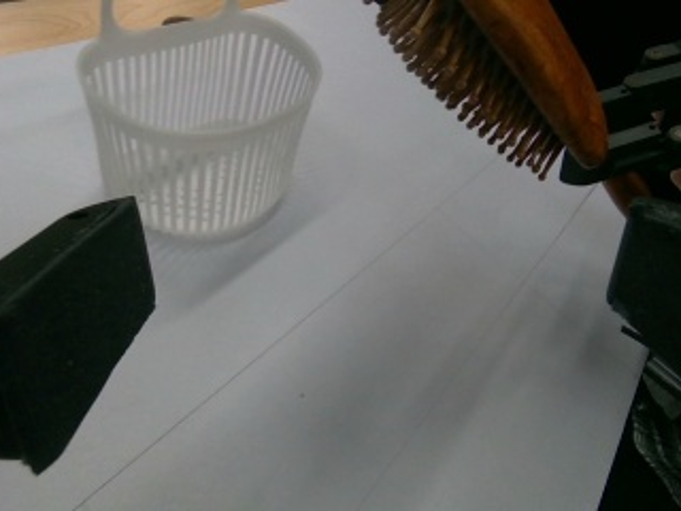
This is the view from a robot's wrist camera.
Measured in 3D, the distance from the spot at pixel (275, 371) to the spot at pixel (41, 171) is 7.8 inches.
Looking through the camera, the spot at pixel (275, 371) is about 10.3 inches away.
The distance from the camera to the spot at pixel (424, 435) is 10.3 inches.
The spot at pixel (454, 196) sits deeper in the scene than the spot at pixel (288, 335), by 5.0 inches.
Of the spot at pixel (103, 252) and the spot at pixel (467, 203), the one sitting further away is the spot at pixel (467, 203).
